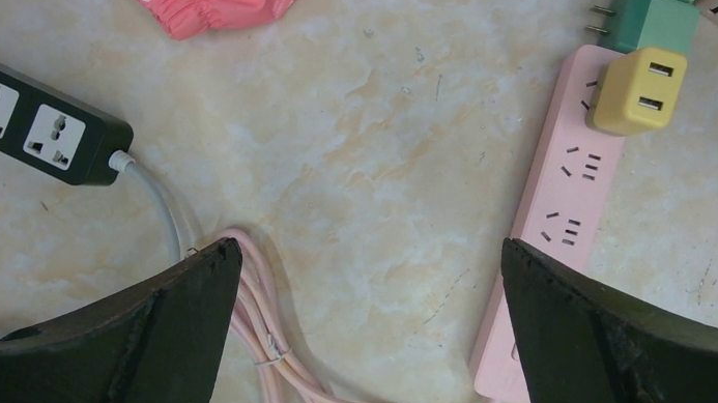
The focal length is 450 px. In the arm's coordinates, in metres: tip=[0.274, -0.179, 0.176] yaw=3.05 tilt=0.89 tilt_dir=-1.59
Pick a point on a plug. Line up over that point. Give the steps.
Plug: at (635, 102)
Spot straight below the gripper: (390, 225)
Offset right in the image ≈ 0.128 m
Offset up in the image ≈ 0.068 m
Image right, in the arm's axes = (cos(yaw), sin(yaw)) = (cos(3.05), sin(3.05)) = (-0.996, 0.091)
Image up, in the arm's axes = (-sin(yaw), cos(yaw)) = (-0.091, -0.996)
Move = offset right × image right + offset up × image up = 0.128 × (-0.996, 0.091) + 0.068 × (-0.091, -0.996) = (-0.134, -0.056) m
Goal = tip + move = (0.274, -0.179) + (-0.134, -0.056) = (0.140, -0.235) m
Length of the move = √((-0.134)² + (-0.056)²) = 0.145 m
Lined up before the move (within 0.02 m)? 0.145 ≥ 0.02, so no
